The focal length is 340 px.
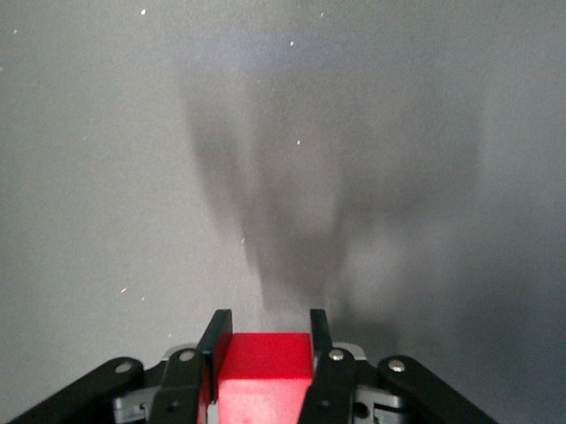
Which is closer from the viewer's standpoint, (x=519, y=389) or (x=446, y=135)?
(x=446, y=135)

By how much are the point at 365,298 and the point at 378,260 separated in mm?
24

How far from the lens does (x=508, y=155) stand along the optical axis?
0.164 metres

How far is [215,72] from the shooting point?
16.2 cm

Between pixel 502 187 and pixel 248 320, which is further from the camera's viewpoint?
pixel 248 320

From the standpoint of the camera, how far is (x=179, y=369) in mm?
109

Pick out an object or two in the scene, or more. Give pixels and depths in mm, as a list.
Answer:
- bright red plastic cube [265,378]: 117 mm

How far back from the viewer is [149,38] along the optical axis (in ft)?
0.524

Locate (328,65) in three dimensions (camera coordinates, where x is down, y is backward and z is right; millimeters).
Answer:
(-68, -158, 20)

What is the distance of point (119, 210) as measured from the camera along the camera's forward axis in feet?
0.606

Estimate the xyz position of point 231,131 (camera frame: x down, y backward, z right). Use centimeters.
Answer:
(-4.1, -16.9, -2.7)

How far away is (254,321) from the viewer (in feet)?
0.651

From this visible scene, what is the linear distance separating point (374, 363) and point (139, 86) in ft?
0.651

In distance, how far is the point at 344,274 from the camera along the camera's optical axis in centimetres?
18.6

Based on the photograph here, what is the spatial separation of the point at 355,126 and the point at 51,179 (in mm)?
162

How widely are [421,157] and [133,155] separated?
0.475ft

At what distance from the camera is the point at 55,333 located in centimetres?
21.0
